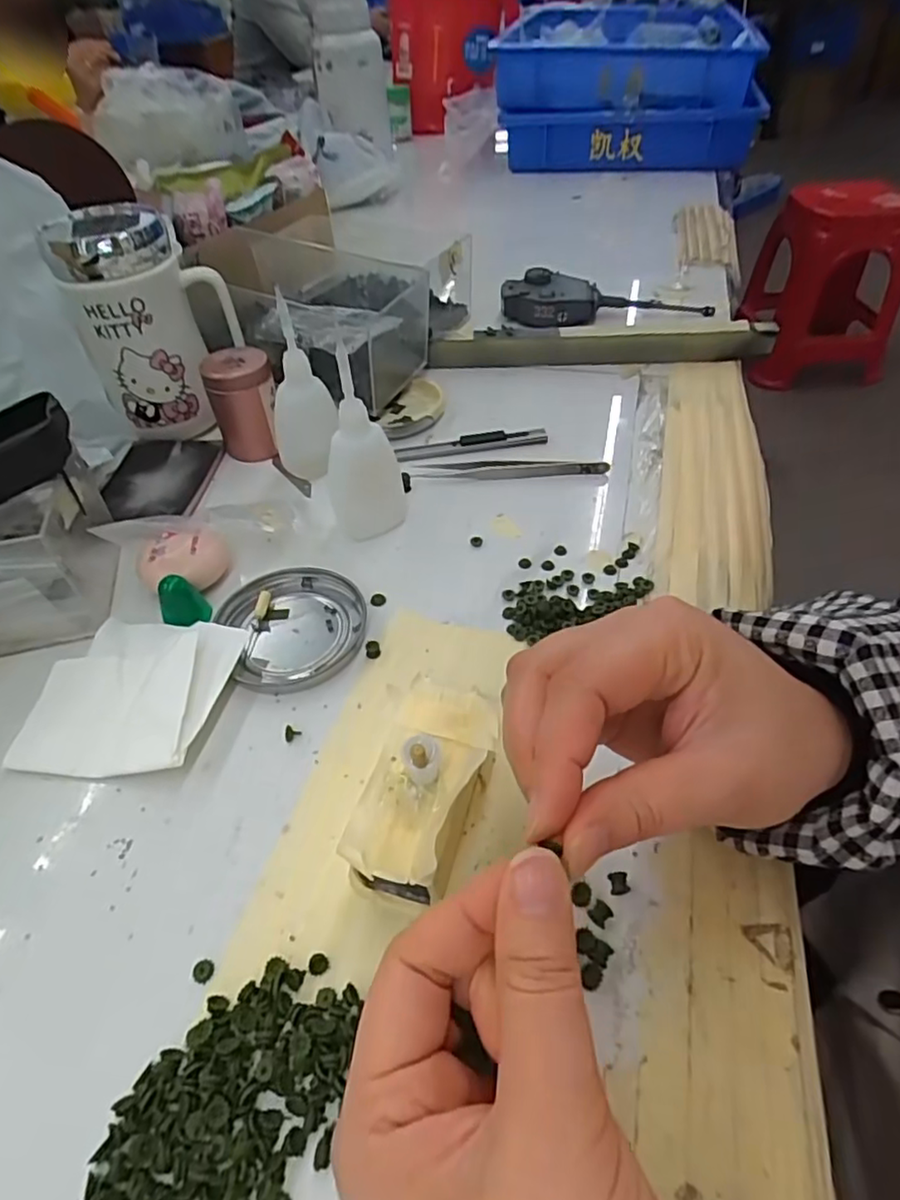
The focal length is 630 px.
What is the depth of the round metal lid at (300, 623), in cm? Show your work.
Edge pixels: (214, 619), (367, 618)
True size across the line of sight ≈ 8.1 cm
Size in the image = √((367 - 214)² + (619 - 618)²) = 153 px
Distance from the camera = focal length · true size / size in the image = 630 · 8.1 / 153 = 33.4 cm
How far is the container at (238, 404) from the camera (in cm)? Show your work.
Edge pixels: (230, 347), (257, 462)
True size across the line of sight ≈ 8.1 cm
Size in the image = √((257 - 230)² + (462 - 347)²) = 118 px
Distance from the camera = focal length · true size / size in the image = 630 · 8.1 / 118 = 43.2 cm
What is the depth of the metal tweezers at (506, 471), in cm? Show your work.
Edge pixels: (408, 470), (609, 470)
True size across the line of sight ≈ 13.3 cm
Size in the image = 609 - 408 = 201 px
Distance from the camera = focal length · true size / size in the image = 630 · 13.3 / 201 = 41.7 cm
